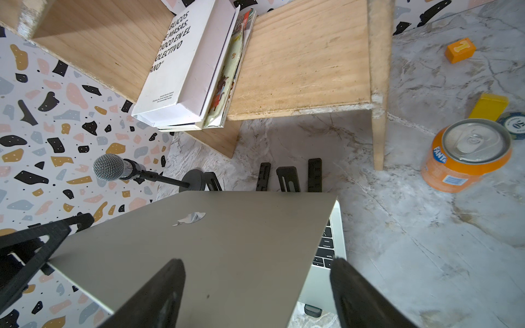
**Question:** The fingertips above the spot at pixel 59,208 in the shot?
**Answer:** No

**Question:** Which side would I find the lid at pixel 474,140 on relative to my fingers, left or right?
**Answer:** Right

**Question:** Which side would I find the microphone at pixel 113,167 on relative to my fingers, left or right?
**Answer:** Left

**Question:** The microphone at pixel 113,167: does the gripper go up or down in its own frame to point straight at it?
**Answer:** Down

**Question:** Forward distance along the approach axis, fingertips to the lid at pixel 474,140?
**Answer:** 14.0 centimeters

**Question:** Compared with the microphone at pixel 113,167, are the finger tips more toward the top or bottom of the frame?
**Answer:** Bottom

